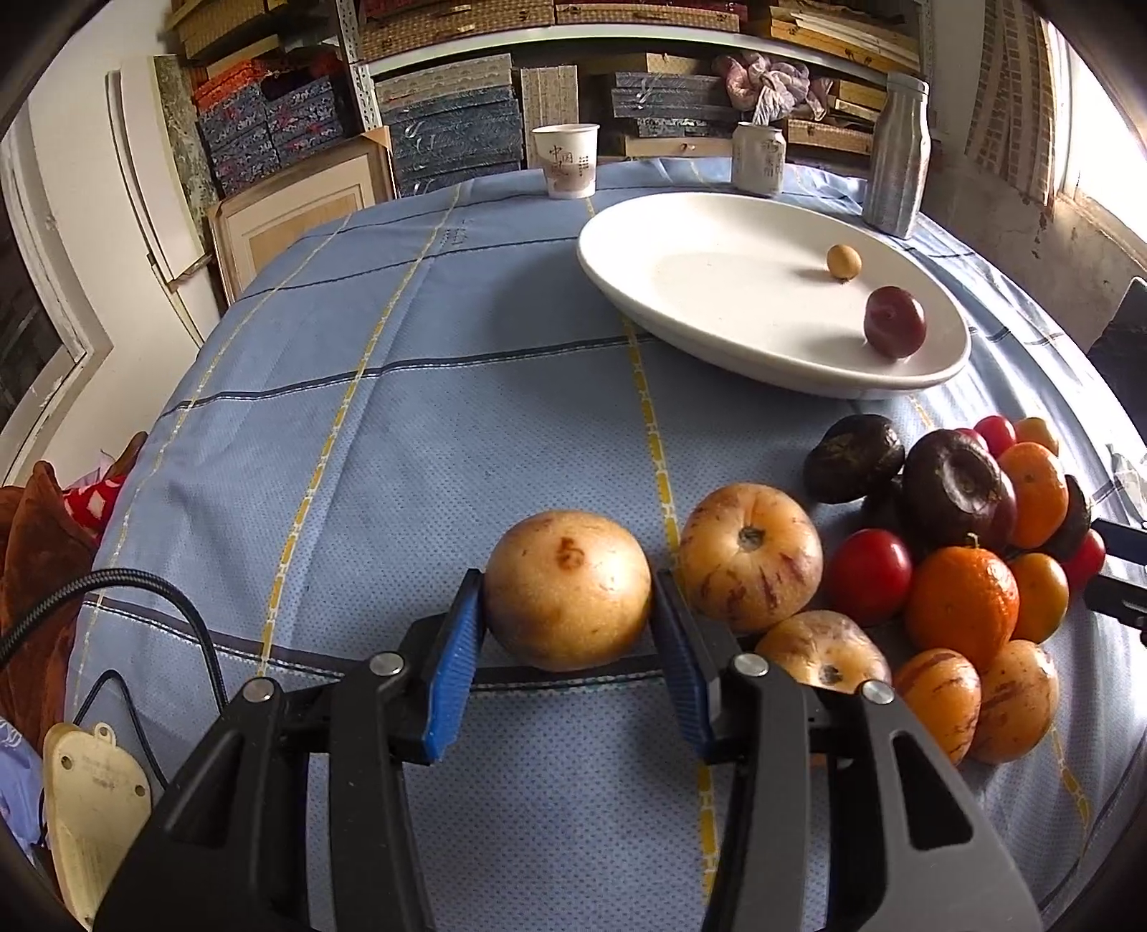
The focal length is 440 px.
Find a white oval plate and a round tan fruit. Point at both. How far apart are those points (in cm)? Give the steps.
White oval plate: at (726, 276), depth ≈ 25.9 cm
Round tan fruit: at (567, 581), depth ≈ 10.1 cm
Offset in the image plane ≈ 18.8 cm
Depth offset = 25.9 − 10.1 = 15.8 cm
Distance = √(offset in the image plane² + depth offset²) = √(18.8² + 15.8²) = 24.6 cm
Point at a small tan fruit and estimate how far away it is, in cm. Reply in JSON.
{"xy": [846, 263], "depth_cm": 24.0}
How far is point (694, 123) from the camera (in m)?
0.965
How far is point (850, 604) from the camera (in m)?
0.112
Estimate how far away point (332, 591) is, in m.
0.149
